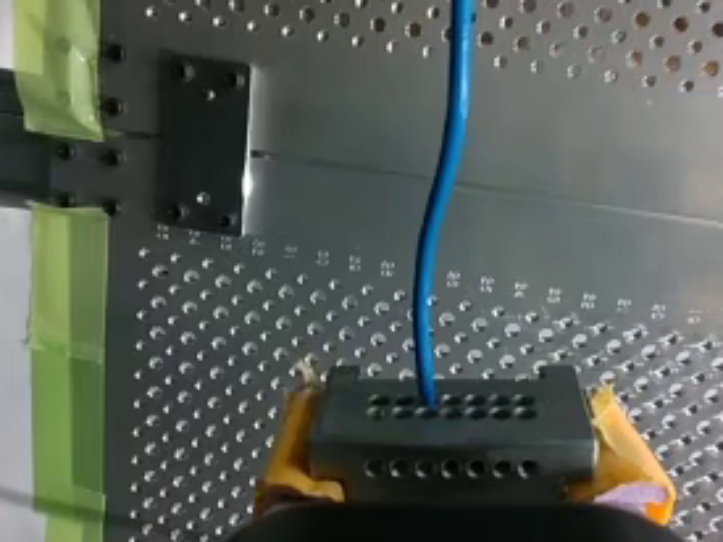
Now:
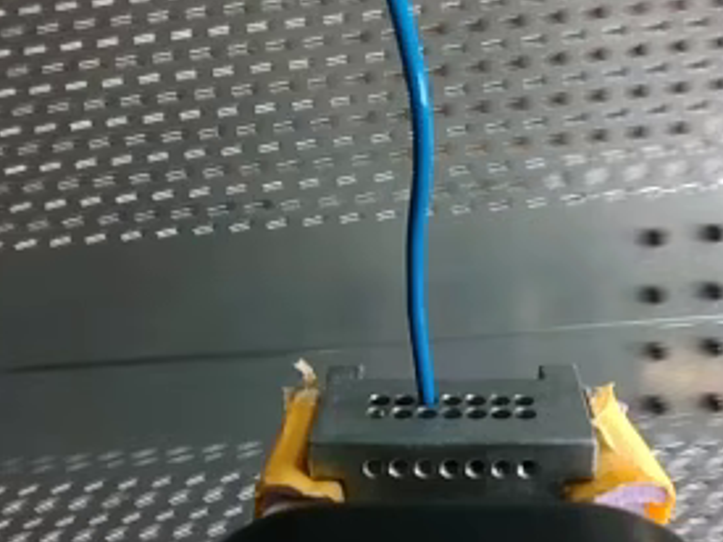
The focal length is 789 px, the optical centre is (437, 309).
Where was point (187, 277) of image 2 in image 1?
[544, 115]
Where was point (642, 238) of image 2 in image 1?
out of view
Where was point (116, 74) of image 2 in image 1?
out of view
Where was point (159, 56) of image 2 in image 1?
out of view
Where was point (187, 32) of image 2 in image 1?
out of view
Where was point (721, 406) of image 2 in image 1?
out of view
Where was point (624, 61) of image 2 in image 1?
out of view
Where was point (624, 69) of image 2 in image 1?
out of view
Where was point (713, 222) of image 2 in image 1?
out of view
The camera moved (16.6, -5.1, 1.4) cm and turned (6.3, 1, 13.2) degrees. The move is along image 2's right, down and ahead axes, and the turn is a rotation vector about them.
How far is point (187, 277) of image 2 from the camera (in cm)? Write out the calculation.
Match in image 1: (544, 115)
Lens distortion: small
With the camera's turn undone = (544, 115) rotated by (-6.3, -1, -13.2) degrees = (492, 187)
Shift in x = 492 - 187 = 305 px
Pixels from centre = 492 - 437 = 55 px
Depth = (focal length · move right - pixels from centre · move ahead) / shift = (789 · 16.6 - 55 · 1.4) / 305 = (13097.4 - 77) / 305 = 13020.4 / 305 = 42.7 cm
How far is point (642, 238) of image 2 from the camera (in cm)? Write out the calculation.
Match in image 1: out of view, so can't triangulate
Depth ≈ 41.4 cm
